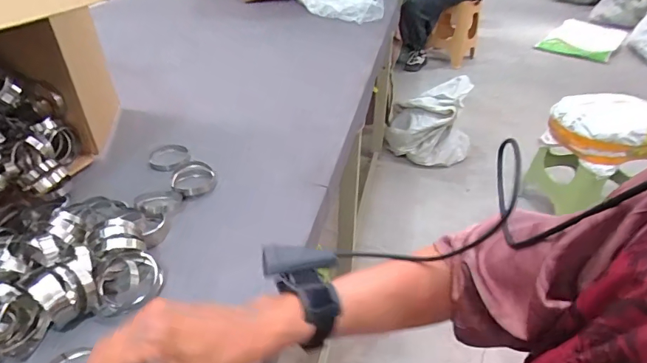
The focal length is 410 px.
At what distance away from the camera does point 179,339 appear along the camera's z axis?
296 mm

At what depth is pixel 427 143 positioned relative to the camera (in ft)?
6.568

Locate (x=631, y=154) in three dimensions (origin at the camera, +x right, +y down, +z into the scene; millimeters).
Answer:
(1078, -94, 1440)

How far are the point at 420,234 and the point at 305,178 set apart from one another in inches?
42.03

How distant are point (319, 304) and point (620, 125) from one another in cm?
153.1

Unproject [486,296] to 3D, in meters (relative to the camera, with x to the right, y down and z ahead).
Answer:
(0.140, 0.099, 0.355)

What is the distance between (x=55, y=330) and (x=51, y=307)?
47 millimetres

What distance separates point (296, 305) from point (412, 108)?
1.844m

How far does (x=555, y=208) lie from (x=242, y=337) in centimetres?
155.2

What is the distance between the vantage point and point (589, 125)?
1.449m

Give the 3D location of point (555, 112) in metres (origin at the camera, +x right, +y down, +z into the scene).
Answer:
(0.885, -0.264, 1.574)

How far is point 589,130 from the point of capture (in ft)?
4.729

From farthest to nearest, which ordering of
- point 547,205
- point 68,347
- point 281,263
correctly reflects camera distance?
point 547,205 → point 68,347 → point 281,263

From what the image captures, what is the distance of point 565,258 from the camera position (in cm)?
27.9

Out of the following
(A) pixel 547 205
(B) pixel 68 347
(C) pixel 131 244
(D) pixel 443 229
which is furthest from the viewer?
(D) pixel 443 229

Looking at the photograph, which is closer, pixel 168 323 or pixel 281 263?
pixel 168 323

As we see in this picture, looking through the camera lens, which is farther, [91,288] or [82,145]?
[82,145]

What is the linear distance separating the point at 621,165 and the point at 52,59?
1.712 metres

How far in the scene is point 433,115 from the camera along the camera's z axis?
1.973 metres

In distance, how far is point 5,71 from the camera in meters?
0.693

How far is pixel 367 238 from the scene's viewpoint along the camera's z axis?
5.183 feet

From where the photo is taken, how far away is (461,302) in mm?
370

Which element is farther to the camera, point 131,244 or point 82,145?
point 82,145
